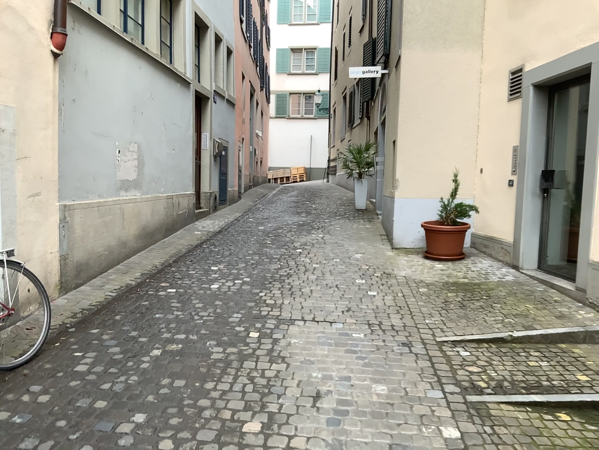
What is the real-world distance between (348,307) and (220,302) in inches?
46.2

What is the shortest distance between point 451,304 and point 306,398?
230cm

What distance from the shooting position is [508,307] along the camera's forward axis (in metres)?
4.67

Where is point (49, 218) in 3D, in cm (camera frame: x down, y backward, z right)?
(-6, -419, -206)

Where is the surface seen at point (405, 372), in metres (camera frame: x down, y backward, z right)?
(0.96, -3.26, 0.72)

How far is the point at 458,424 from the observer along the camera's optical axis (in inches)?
106

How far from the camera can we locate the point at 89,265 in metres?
4.95

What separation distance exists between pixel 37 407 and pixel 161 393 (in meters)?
0.64

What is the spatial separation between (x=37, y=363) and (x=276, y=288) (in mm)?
2315

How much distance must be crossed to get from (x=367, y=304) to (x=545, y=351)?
4.92 feet

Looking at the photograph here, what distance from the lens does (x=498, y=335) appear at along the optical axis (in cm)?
390

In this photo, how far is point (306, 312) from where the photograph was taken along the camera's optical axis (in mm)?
4348

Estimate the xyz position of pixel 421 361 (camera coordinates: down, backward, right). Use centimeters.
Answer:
(94, -345, 87)

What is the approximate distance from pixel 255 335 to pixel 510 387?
5.89 ft

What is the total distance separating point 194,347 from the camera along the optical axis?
3.59 meters

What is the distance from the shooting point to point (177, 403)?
280cm

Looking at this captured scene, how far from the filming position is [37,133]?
398 cm

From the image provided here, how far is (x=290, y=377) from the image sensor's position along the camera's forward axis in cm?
314
